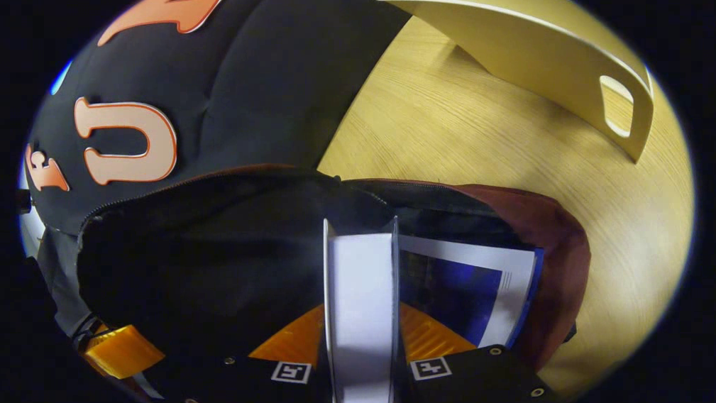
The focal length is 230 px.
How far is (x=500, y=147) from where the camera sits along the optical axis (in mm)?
219

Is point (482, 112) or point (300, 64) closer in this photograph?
point (482, 112)

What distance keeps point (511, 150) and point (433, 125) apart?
0.428 feet

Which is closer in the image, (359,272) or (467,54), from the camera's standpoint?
(359,272)

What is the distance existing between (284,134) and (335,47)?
0.253m

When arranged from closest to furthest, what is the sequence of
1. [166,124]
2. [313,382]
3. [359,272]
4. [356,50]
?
[313,382] → [359,272] → [166,124] → [356,50]

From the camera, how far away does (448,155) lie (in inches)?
11.07

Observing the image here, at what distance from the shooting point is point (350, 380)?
0.082 meters

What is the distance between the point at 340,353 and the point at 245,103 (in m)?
0.476

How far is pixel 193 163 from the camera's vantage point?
1.441 feet

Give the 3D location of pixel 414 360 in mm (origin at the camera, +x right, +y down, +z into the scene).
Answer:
(23, 71, 68)

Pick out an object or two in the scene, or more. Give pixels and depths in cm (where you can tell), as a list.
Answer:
- open bag (556, 246)
- book (359, 316): 9.9 cm

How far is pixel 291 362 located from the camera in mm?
68

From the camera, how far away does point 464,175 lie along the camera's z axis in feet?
0.850

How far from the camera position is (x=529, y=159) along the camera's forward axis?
7.43 inches

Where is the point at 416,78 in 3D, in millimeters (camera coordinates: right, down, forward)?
(105, -246, 341)

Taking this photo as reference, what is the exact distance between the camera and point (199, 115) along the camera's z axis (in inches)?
13.71
